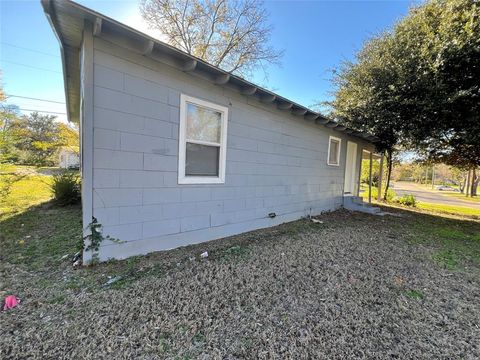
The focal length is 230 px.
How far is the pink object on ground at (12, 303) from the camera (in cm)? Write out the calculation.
Endpoints: (3, 302), (20, 302)
Physical span ≈ 16.5 cm
Span in pixels = 20 - 3 = 17 px
Distance = focal length · physical span / span in pixels = 230 · 16.5 / 17 = 223.2 cm
